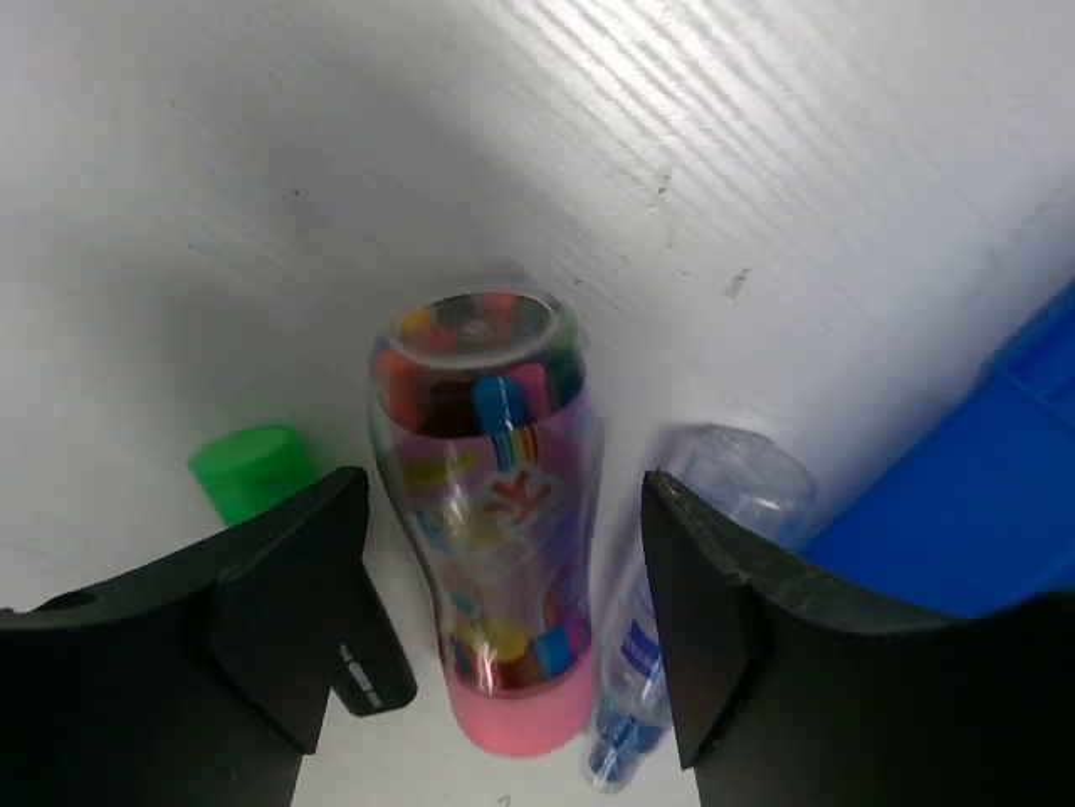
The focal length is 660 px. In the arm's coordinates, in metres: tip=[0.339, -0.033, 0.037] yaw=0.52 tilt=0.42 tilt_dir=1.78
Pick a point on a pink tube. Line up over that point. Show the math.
Pink tube: pixel (489, 513)
Spot straight below the gripper: (501, 484)
Gap right in the image: about -0.004 m
Gap up in the image: about 0.005 m, after correcting for the viewing angle (in raw pixels, the point is below the landing spot)
Image right, in the arm's axes = (cos(yaw), sin(yaw)) = (cos(0.52), sin(0.52)) = (0.868, 0.497)
Image up, in the arm's axes = (-sin(yaw), cos(yaw)) = (-0.497, 0.868)
Move = gap right * image right + gap up * image up = -0.004 * (0.868, 0.497) + 0.005 * (-0.497, 0.868) = (-0.006, 0.002) m
Goal = tip + move = (0.339, -0.033) + (-0.006, 0.002) = (0.333, -0.031) m
Distance to move = sqrt((-0.006)^2 + 0.002^2) = 0.006 m
Lined up before the move (within 0.02 m)? 0.006 < 0.02, so yes
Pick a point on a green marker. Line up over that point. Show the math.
Green marker: pixel (254, 473)
Spot straight below the gripper: (501, 484)
Gap right in the image: about -0.058 m
Gap up in the image: about -0.001 m
Image right, in the arm's axes = (cos(yaw), sin(yaw)) = (cos(0.52), sin(0.52)) = (0.868, 0.497)
Image up, in the arm's axes = (-sin(yaw), cos(yaw)) = (-0.497, 0.868)
Move = gap right * image right + gap up * image up = -0.058 * (0.868, 0.497) + (-0.001) * (-0.497, 0.868) = (-0.050, -0.030) m
Goal = tip + move = (0.339, -0.033) + (-0.050, -0.030) = (0.289, -0.063) m
Distance to move = sqrt((-0.050)^2 + (-0.030)^2) = 0.058 m
Lined up before the move (within 0.02 m)? 0.058 >= 0.02, so no
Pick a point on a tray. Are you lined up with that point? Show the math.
Tray: pixel (975, 506)
Spot straight below the gripper: (501, 484)
Gap right in the image: about 0.117 m
Gap up in the image: about -0.014 m
Image right, in the arm's axes = (cos(yaw), sin(yaw)) = (cos(0.52), sin(0.52)) = (0.868, 0.497)
Image up, in the arm's axes = (-sin(yaw), cos(yaw)) = (-0.497, 0.868)
Move = gap right * image right + gap up * image up = 0.117 * (0.868, 0.497) + (-0.014) * (-0.497, 0.868) = (0.109, 0.046) m
Goal = tip + move = (0.339, -0.033) + (0.109, 0.046) = (0.448, 0.013) m
Distance to move = sqrt(0.109^2 + 0.046^2) = 0.118 m
Lined up (within 0.02 m)? 0.118 >= 0.02, so no
